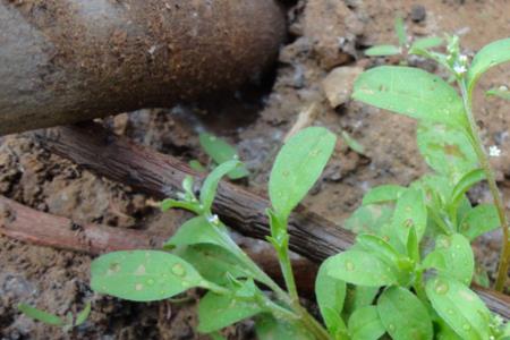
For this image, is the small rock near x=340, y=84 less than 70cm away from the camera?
yes

